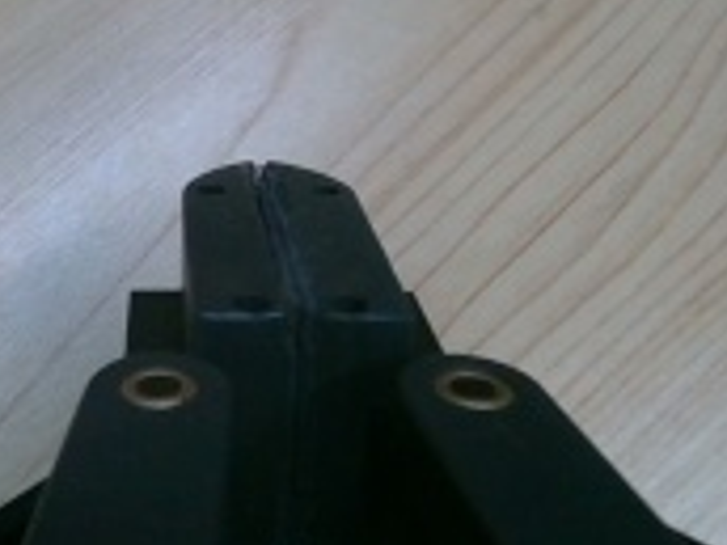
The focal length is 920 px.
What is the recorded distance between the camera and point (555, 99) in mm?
158

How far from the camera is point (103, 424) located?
0.07 m

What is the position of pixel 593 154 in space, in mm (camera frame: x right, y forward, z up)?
(36, 157, 19)

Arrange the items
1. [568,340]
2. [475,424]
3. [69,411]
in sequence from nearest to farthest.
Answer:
[475,424] → [69,411] → [568,340]

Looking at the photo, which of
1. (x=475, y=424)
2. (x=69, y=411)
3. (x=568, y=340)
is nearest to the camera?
(x=475, y=424)

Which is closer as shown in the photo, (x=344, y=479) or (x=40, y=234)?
(x=344, y=479)

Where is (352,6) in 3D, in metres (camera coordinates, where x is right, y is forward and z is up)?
(-0.002, 0.154, 0.045)

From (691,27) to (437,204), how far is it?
62 millimetres

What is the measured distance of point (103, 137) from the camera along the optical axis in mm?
133

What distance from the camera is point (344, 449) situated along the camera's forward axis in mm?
85

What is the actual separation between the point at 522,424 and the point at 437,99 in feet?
0.28

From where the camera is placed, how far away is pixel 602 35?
0.544 feet

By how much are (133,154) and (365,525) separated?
7.1 centimetres

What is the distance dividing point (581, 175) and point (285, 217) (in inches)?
2.82

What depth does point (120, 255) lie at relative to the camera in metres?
0.13

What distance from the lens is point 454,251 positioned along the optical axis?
14.3 centimetres

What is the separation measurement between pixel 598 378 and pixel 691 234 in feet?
0.10

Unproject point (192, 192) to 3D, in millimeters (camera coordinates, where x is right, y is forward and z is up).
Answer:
(-20, 106, 9)

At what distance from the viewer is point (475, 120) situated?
0.501ft

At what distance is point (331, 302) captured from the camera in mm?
85

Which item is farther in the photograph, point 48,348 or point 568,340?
point 568,340
